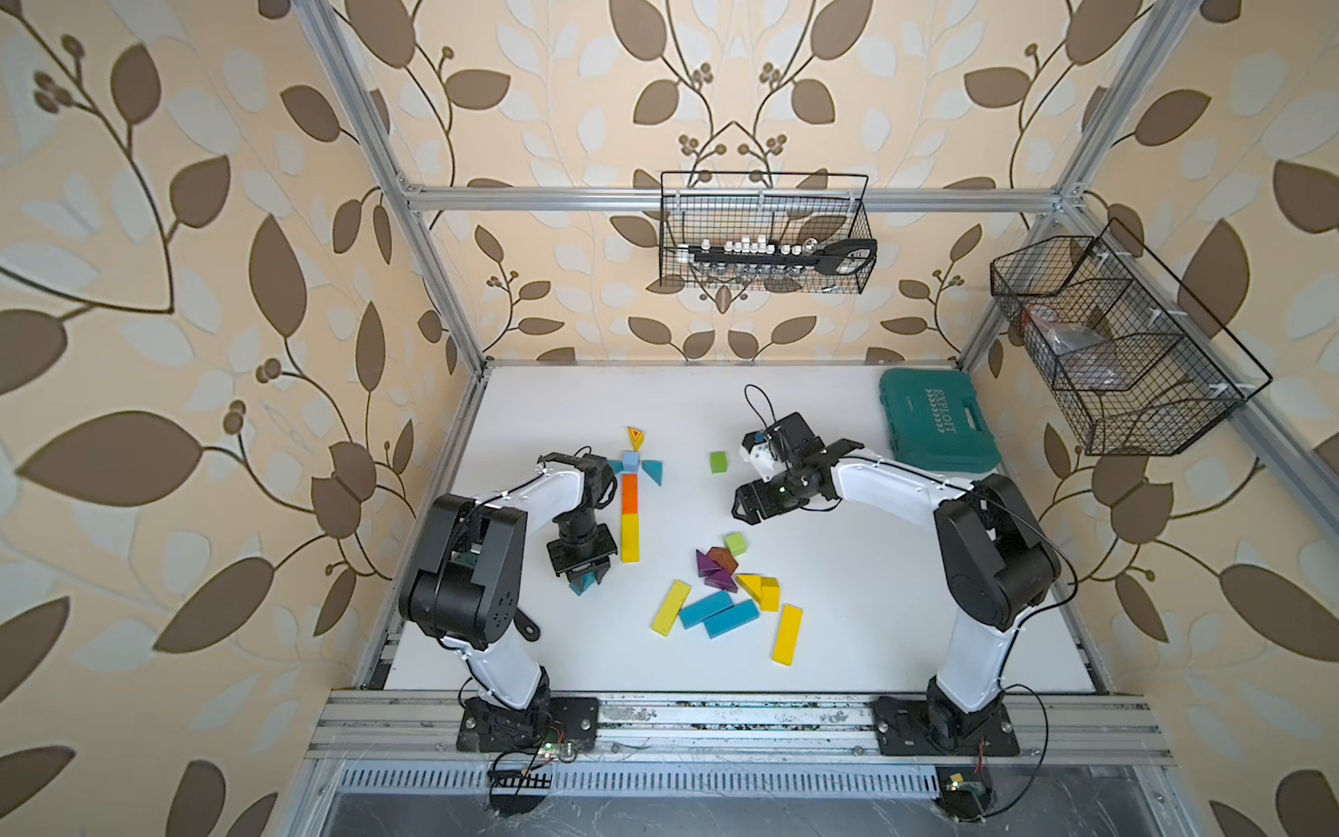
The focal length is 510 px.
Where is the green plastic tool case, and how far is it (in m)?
(936, 420), 1.056 m
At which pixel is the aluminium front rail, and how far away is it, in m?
(1086, 731), 0.760 m
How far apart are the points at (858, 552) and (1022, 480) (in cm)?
45.0
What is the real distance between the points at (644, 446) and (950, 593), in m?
0.66
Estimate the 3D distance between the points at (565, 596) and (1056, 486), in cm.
93.0
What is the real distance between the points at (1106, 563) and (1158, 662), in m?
0.15
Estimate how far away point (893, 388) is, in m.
1.12
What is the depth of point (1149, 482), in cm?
77.7
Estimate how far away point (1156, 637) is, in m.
0.76
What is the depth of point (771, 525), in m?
0.85
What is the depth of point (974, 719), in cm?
62.9
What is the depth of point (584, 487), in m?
0.69
